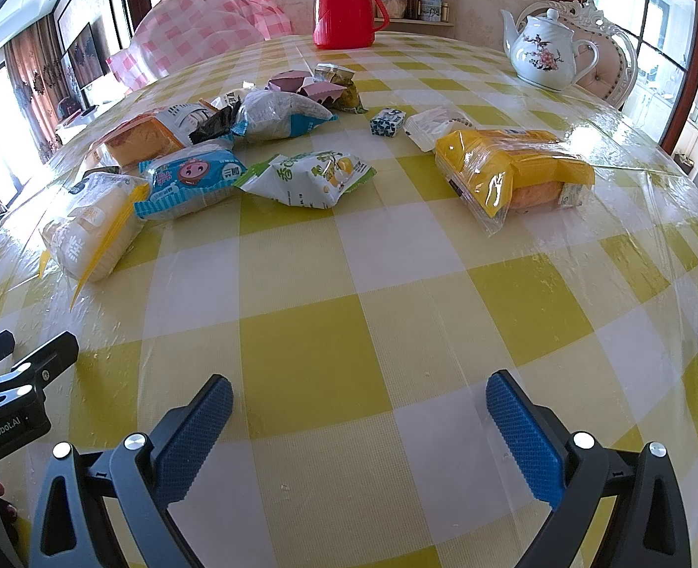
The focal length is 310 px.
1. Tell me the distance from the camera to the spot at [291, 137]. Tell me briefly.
23.8 centimeters or so.
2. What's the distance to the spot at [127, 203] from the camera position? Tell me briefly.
14.9 centimeters.
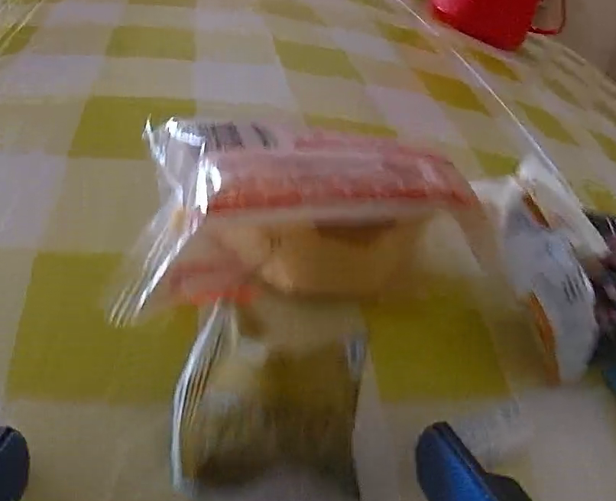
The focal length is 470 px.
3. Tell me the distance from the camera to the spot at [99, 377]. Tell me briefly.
12.0 centimeters or so.
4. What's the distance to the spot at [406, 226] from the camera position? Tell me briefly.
14.0 centimeters.
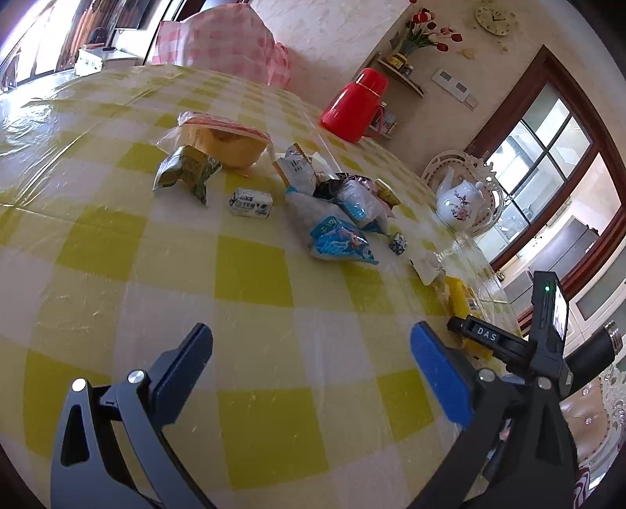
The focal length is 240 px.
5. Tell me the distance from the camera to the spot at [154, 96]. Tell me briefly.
27.4 centimeters or so.
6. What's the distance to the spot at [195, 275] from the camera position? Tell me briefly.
14.0 centimeters.
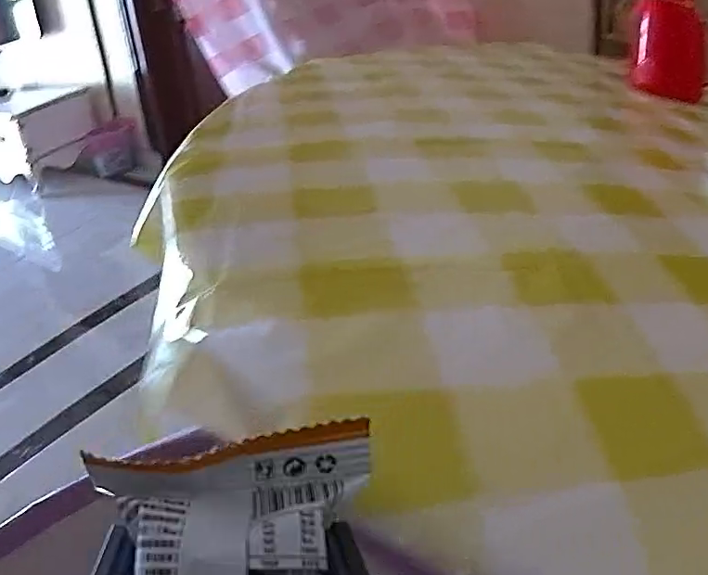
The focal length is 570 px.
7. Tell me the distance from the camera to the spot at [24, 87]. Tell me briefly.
319.0 centimeters or so.
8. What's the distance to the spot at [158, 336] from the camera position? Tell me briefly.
31.9 centimeters.
